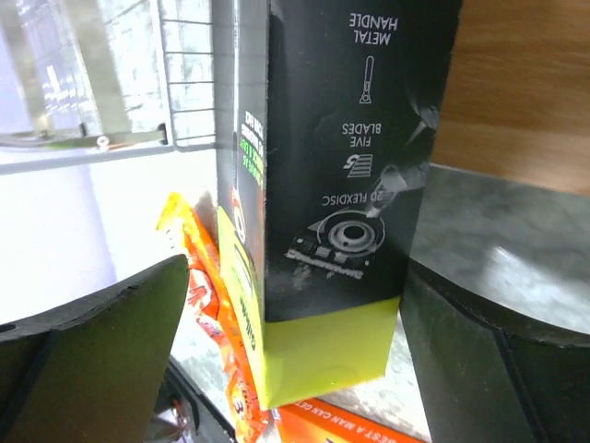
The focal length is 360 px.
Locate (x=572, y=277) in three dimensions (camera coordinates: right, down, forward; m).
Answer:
(0.103, 0.022, 0.136)

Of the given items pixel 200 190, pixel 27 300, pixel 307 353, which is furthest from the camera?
pixel 27 300

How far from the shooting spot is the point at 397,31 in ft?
0.302

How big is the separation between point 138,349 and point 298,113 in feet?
0.268

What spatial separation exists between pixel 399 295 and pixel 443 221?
0.055m

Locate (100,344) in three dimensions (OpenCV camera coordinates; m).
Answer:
(-0.049, 0.030, 0.087)

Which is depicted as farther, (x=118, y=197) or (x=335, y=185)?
(x=118, y=197)

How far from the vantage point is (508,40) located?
12.3 cm

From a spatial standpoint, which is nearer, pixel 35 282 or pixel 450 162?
pixel 450 162

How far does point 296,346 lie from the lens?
126mm

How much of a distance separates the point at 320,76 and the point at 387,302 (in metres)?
0.083

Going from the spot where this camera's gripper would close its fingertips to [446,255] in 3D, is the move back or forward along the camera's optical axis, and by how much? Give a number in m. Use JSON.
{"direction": "forward", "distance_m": 0.025}

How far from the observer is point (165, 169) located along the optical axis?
1.356ft

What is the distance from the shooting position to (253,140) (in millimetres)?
104

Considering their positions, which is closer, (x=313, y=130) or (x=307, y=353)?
(x=313, y=130)

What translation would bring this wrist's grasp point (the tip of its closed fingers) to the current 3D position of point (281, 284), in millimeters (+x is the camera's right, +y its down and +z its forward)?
(-1, 2, -36)

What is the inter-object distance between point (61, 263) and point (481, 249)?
81.3 centimetres

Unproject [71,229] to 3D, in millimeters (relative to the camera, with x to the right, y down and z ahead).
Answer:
(-470, 20, 731)

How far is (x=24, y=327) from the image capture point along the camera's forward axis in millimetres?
77

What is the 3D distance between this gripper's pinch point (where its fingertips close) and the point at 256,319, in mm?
31

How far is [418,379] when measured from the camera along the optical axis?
12.0 cm

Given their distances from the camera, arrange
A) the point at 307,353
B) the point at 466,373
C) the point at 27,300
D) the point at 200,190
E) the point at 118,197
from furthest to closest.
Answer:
the point at 27,300 → the point at 118,197 → the point at 200,190 → the point at 307,353 → the point at 466,373

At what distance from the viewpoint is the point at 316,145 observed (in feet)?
0.322

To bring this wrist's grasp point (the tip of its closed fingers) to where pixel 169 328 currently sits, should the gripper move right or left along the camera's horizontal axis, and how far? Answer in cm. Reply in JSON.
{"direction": "left", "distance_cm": 4.2}

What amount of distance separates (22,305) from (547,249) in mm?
869

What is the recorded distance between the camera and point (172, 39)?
0.323 m

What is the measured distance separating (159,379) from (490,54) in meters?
0.164
